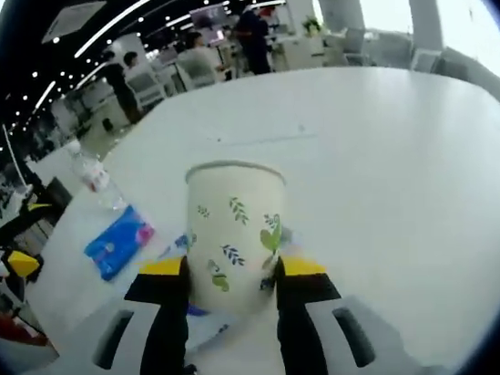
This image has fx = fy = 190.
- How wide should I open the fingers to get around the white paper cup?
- Approximately 4.9 cm
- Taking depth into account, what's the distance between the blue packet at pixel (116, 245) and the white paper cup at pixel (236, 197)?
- Approximately 28.2 cm
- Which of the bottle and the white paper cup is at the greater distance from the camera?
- The bottle
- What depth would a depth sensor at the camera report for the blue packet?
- Approximately 26.7 cm
